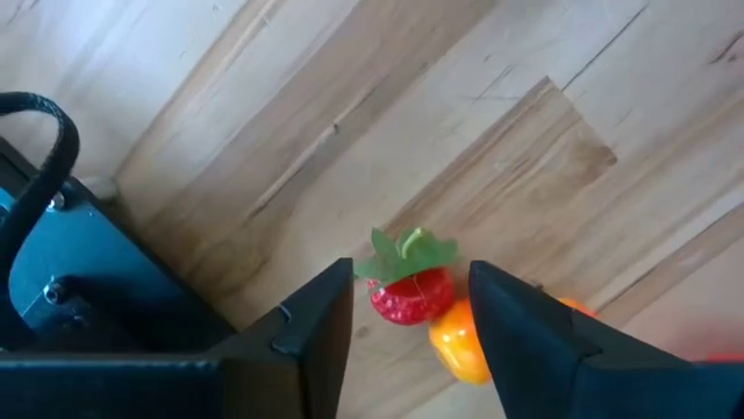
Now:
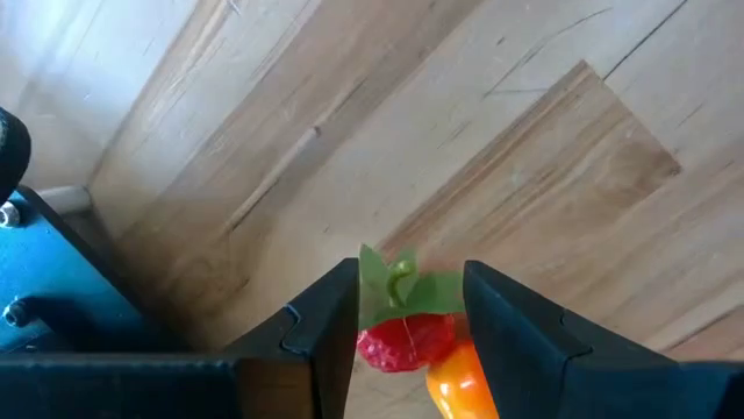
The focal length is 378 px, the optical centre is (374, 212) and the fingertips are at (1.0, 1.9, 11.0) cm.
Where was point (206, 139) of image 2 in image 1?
[236, 132]
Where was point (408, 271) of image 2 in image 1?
[423, 235]
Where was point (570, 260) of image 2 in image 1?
[538, 231]
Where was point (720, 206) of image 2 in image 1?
[644, 188]
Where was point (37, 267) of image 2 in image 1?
[78, 248]
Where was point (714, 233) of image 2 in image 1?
[641, 208]
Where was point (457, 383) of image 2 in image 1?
[456, 331]
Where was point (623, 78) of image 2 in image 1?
[576, 90]
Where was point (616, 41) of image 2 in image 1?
[571, 62]
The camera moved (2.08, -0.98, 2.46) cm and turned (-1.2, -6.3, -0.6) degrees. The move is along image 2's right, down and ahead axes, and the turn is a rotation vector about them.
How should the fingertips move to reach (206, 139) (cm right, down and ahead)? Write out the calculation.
Match in image 1: (236, 132)
Lens distortion: small
Without the rotation = (236, 132) rotated by (1.2, 6.3, 0.6) degrees = (282, 125)
Parallax in x = 282 - 206 = 76 px
Pixels from centre = 282 - 374 = -92 px
Depth = (focal length * move right - pixels from centre * move ahead) / parallax = (378 * 2.08 - (-92) * 2.46) / 76 = (786.24 - (-226.32)) / 76 = 1012.56 / 76 = 13.3 cm
Right of the camera = (x - centre x) * depth / focal length = (206 - 374) * 13.3 / 378 = -5.9 cm
Down from the camera = (y - centre y) * depth / focal length = (139 - 212) * 13.3 / 378 = -2.6 cm
From the fingertips = (right, down, depth) - fingertips = (-5.9, -2.6, 13.3) - (1.0, 1.9, 11.0) = (-6.9, -4.5, 2.3) cm
Between the fingers? no
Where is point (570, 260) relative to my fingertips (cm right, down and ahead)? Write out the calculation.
Match in image 1: (538, 231)
Lens distortion: small
Without the rotation = (538, 231) rotated by (1.2, 6.3, 0.6) degrees = (590, 226)
Parallax in y = 226 - 260 = -34 px
Pixels from centre = 226 - 212 = 14 px
Depth = (focal length * move down - pixels from centre * move ahead) / parallax = (378 * (-0.98) - 14 * 2.46) / (-34) = (-370.44 - 34.44) / (-34) = -404.88 / (-34) = 11.9 cm
Right of the camera = (x - centre x) * depth / focal length = (570 - 374) * 11.9 / 378 = 6.2 cm
Down from the camera = (y - centre y) * depth / focal length = (260 - 212) * 11.9 / 378 = 1.5 cm
From the fingertips = (right, down, depth) - fingertips = (6.2, 1.5, 11.9) - (1.0, 1.9, 11.0) = (5.2, -0.4, 0.9) cm
Between the fingers? no
